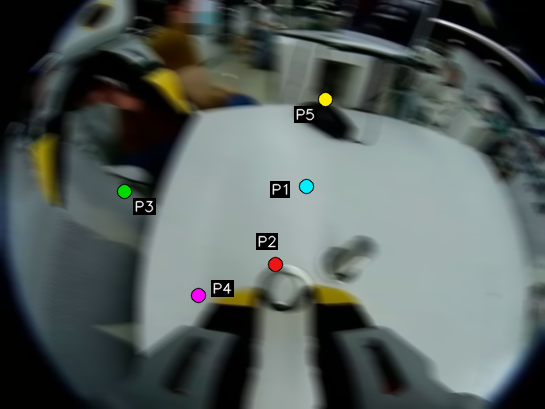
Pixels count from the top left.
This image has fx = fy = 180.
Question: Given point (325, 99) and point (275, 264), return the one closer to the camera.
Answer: Closer: point (275, 264)

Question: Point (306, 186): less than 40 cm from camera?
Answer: yes

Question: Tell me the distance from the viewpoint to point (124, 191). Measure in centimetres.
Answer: Point (124, 191) sits about 17.7 cm away.

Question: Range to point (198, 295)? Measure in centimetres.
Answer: The depth is 15.7 cm.

